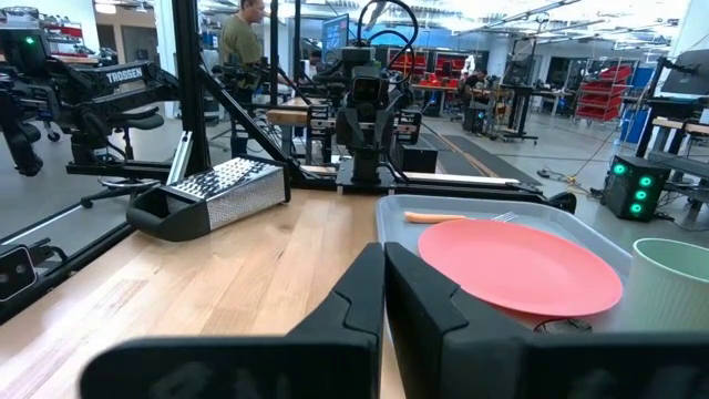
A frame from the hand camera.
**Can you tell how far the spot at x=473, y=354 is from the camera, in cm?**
Roughly 5.1 cm from the viewpoint.

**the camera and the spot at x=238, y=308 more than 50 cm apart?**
no

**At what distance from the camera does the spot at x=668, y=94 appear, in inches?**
It's about 135.8 in away.

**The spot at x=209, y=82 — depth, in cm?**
75.6 cm from the camera.

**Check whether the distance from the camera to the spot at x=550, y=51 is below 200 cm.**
no

